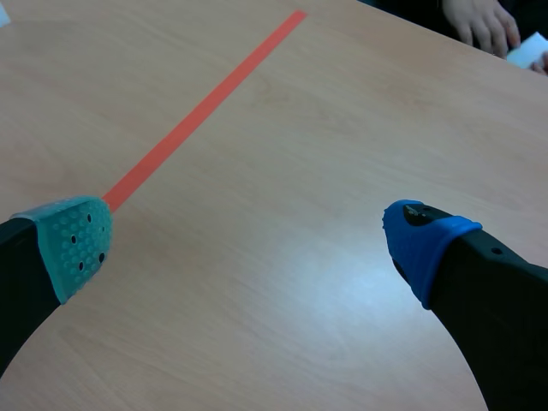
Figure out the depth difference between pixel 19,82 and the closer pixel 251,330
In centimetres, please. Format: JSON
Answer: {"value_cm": 10.3}
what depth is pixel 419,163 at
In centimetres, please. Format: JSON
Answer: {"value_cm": 39.9}
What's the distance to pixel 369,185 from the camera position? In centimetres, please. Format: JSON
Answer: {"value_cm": 37.3}
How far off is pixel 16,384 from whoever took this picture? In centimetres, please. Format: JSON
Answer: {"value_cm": 23.9}
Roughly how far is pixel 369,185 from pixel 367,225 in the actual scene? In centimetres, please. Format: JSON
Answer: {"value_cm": 5.2}
